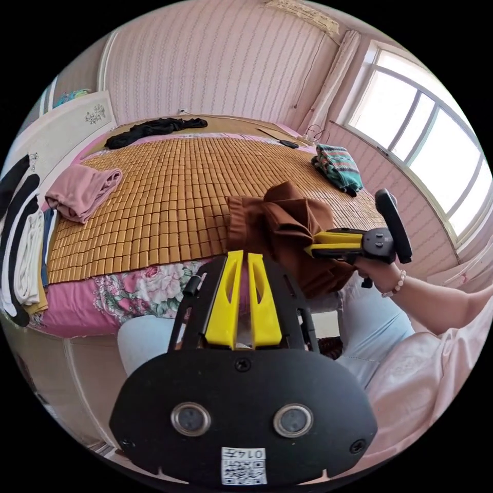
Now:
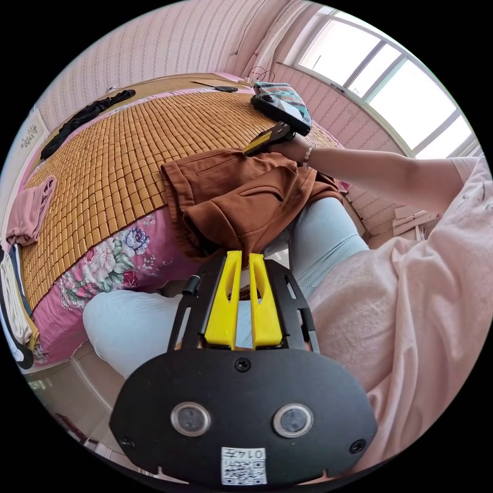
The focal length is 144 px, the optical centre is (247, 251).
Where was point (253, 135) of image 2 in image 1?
[317, 198]
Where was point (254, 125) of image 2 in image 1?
[317, 187]
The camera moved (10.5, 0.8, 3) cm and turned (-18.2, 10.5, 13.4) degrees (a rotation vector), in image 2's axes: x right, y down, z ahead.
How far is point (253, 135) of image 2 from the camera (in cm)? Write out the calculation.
In image 1: (317, 198)
Lens distortion: too large to triangulate
Estimated depth ≈ 46.8 cm
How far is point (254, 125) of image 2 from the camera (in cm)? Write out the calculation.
In image 1: (317, 187)
Lens distortion: too large to triangulate
Estimated depth ≈ 50.1 cm
